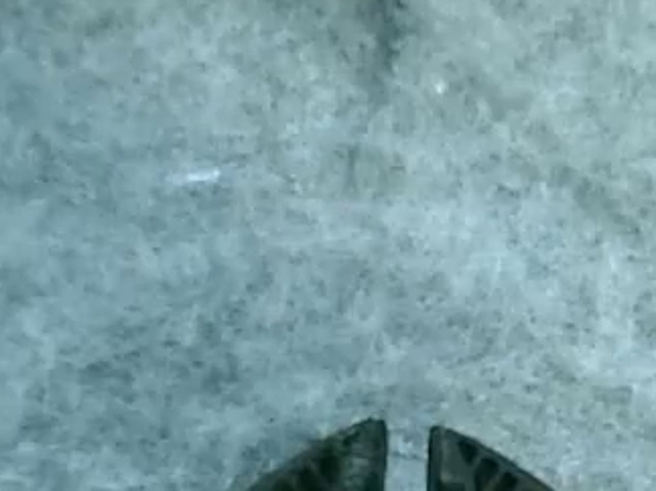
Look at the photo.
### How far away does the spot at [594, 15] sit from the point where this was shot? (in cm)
13.9 centimeters.

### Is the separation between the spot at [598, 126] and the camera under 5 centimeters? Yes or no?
No.

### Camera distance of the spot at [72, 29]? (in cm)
14.3 centimeters.

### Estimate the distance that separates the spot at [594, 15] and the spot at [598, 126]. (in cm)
1.8 centimeters.

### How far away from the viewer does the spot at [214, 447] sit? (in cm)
13.1 centimeters.

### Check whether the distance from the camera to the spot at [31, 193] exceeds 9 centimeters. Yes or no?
Yes.

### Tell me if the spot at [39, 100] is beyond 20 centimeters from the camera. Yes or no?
No.

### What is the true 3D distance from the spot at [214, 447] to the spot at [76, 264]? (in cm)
3.2 centimeters.

